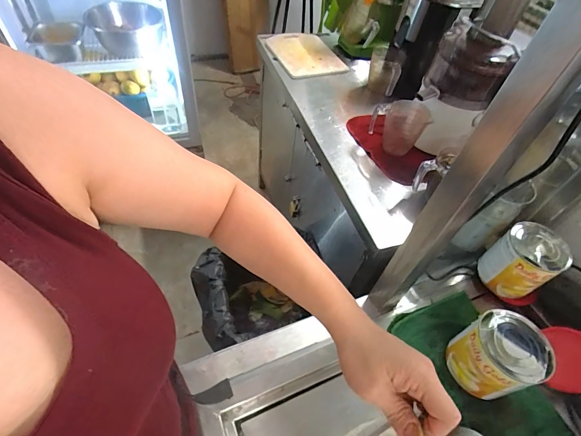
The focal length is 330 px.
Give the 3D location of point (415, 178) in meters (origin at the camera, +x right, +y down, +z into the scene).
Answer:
(0.282, -0.090, 0.736)

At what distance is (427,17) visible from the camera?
865 mm

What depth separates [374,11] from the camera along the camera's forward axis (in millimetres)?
1210

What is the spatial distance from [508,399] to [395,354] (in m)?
0.383

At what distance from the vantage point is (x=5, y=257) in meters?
0.164

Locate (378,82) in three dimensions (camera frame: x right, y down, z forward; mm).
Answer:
(277, -429, 1031)

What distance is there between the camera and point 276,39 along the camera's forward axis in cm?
126.3

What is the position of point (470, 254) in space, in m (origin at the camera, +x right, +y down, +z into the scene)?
(0.367, 0.074, 0.665)

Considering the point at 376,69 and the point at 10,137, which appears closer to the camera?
the point at 10,137

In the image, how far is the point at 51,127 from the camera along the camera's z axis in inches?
7.22

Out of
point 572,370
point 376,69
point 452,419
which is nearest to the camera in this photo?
point 452,419

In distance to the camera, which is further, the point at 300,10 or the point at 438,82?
the point at 300,10

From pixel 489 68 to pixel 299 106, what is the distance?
490 mm

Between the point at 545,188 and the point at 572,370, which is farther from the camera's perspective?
the point at 545,188

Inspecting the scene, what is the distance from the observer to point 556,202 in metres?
0.555

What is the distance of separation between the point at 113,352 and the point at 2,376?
0.173 ft

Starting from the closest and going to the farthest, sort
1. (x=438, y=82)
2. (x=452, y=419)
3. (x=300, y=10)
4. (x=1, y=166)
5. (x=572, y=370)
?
(x=1, y=166) < (x=452, y=419) < (x=572, y=370) < (x=438, y=82) < (x=300, y=10)

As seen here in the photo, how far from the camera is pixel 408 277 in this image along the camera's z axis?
50.8 cm

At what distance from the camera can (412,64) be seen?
0.953 meters

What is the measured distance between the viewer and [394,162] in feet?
2.852

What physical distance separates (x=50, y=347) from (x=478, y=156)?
1.273ft

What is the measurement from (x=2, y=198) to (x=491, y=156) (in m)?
0.389

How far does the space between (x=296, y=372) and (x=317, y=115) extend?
706 mm
